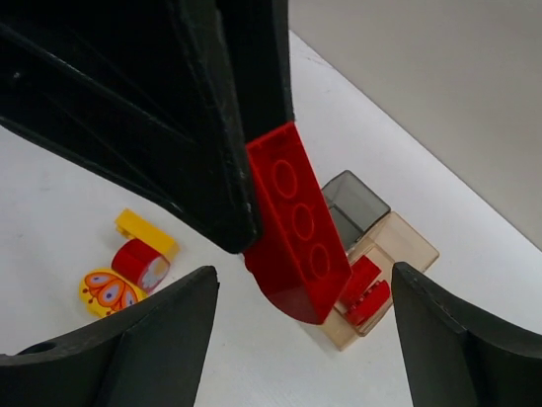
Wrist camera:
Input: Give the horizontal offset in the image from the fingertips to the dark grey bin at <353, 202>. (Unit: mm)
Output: 55 to the right
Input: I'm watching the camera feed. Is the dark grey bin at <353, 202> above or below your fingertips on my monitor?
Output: above
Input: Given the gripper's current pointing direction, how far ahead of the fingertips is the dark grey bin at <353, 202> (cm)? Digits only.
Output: 27.7
